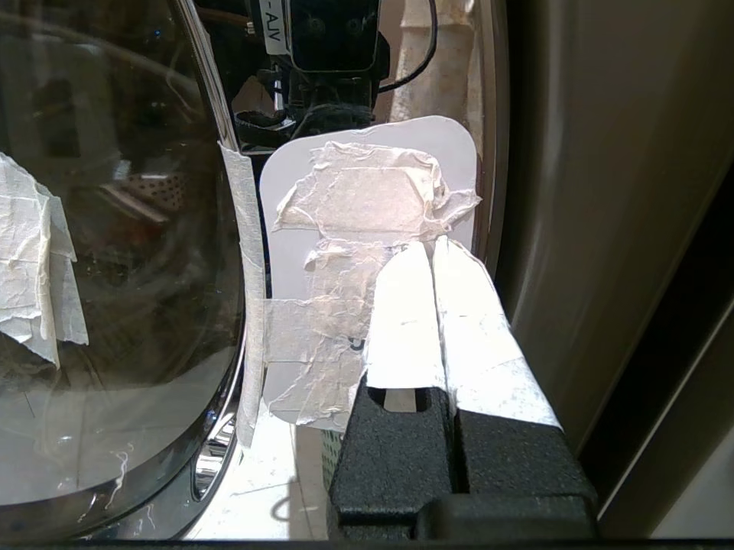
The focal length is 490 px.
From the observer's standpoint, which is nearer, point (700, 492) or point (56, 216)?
point (56, 216)

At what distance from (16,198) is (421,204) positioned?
10.7cm

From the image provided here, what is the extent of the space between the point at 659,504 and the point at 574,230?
0.152 meters

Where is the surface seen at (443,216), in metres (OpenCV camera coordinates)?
(0.017, -0.014, 0.113)

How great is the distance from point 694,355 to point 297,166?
16.6 centimetres

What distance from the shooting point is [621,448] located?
217 millimetres

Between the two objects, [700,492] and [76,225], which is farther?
[700,492]

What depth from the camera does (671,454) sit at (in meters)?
0.196

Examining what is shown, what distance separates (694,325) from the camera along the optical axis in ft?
0.570

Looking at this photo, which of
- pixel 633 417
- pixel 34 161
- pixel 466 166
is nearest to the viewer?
pixel 466 166

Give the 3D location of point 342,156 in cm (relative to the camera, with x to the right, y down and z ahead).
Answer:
(-0.5, -2.6, 10.8)

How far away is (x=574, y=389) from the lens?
6.85 inches

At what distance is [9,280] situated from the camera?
0.144 meters

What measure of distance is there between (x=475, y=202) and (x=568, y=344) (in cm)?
6.8

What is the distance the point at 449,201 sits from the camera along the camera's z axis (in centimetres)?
11.2

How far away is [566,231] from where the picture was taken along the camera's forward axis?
0.129 metres

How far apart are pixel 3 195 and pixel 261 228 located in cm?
7.5

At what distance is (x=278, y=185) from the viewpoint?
0.362ft

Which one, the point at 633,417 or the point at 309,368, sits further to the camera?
the point at 633,417

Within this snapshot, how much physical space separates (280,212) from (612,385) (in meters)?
0.148

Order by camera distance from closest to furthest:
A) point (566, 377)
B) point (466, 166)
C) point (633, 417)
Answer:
1. point (466, 166)
2. point (566, 377)
3. point (633, 417)

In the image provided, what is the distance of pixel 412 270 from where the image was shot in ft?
0.355

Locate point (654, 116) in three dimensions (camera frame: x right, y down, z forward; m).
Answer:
(0.065, -0.036, 0.109)
